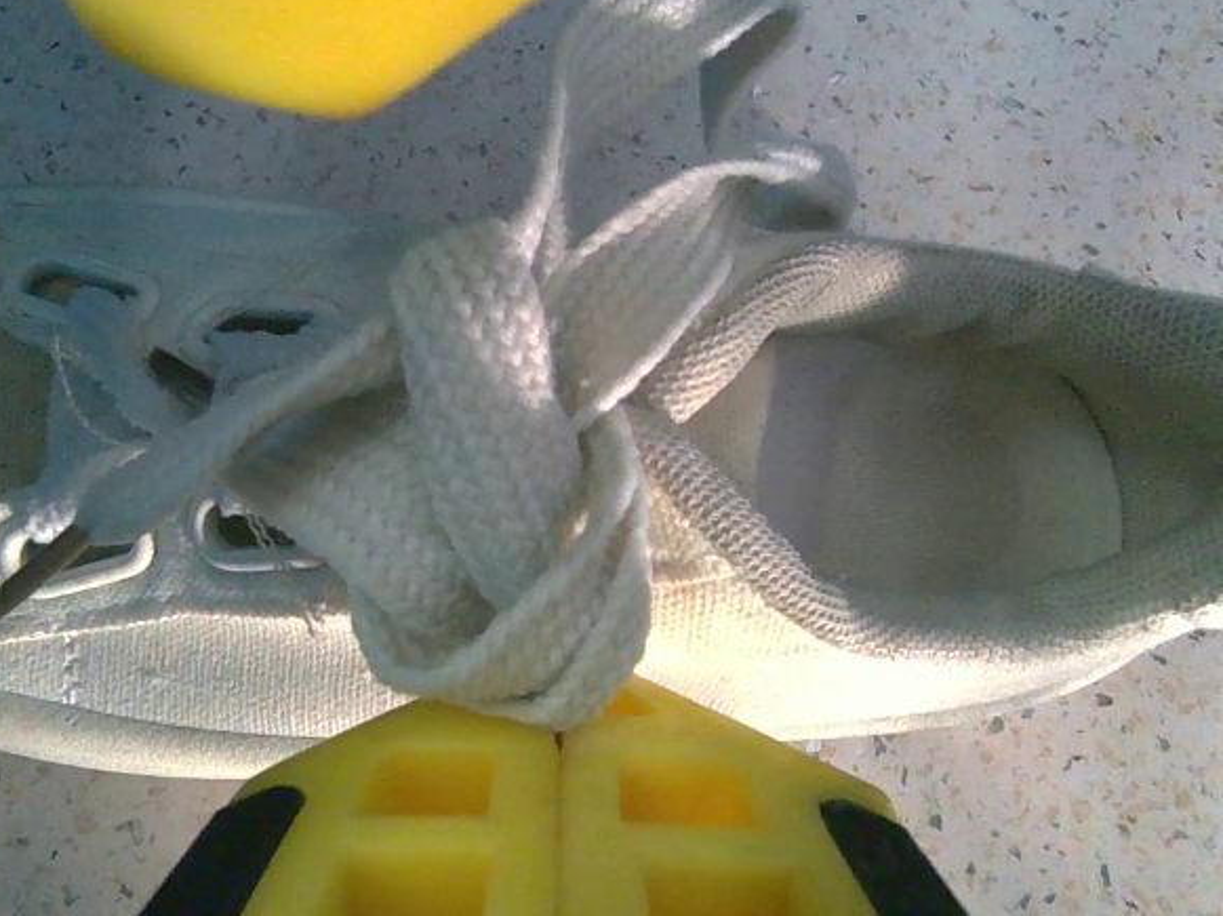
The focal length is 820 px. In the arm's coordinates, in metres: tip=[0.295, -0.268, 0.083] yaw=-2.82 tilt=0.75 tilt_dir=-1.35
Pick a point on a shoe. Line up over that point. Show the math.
Shoe: pixel (308, 472)
Spot straight below the gripper: (529, 681)
Gap right in the picture ≈ -0.026 m
Gap up in the picture ≈ 0.022 m
Picture right, in the arm's axes = (cos(yaw), sin(yaw)) = (cos(-2.82), sin(-2.82)) = (-0.949, -0.316)
Picture up, in the arm's axes = (-sin(yaw), cos(yaw)) = (0.316, -0.949)
Move = gap right * picture right + gap up * picture up = -0.026 * (-0.949, -0.316) + 0.022 * (0.316, -0.949) = (0.032, -0.013) m
Target = tip + move = (0.295, -0.268) + (0.032, -0.013) = (0.327, -0.281) m
Distance to move = sqrt(0.032^2 + (-0.013)^2) = 0.035 m
Lined up already (within 0.02 m)? 0.035 >= 0.02, so no
